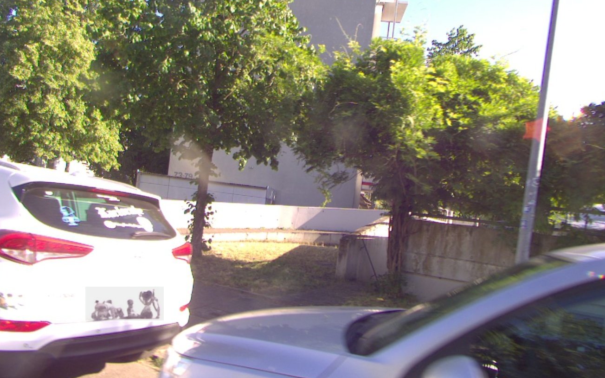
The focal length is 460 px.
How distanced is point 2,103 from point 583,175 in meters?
18.6

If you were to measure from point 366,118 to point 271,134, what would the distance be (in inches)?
117

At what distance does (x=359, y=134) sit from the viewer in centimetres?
798

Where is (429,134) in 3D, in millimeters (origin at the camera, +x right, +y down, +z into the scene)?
(2009, -818, 7310)

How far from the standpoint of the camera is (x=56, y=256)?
113 inches

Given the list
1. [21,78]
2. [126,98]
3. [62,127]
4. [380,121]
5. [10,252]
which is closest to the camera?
[10,252]

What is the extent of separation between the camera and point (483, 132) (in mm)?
7317

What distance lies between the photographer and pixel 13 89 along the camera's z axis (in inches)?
673

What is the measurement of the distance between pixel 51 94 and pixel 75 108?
978 millimetres

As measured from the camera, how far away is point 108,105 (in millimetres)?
8618

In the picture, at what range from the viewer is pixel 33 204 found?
118 inches

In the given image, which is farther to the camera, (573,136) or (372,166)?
(372,166)

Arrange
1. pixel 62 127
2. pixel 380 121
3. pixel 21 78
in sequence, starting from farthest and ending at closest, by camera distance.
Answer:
pixel 62 127 → pixel 21 78 → pixel 380 121

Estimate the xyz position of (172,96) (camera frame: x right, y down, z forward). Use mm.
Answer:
(-2583, -1763, 9196)

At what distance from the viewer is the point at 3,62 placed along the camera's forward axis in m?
18.6

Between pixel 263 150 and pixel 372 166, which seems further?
pixel 263 150

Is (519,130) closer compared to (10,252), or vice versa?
(10,252)

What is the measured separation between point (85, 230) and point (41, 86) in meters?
19.0

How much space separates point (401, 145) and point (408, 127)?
51cm

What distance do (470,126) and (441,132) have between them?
450 millimetres

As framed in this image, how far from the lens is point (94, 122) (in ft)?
62.8

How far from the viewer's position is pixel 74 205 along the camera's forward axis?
3183mm

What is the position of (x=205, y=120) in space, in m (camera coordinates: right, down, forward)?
(-1.95, -1.31, 9.32)
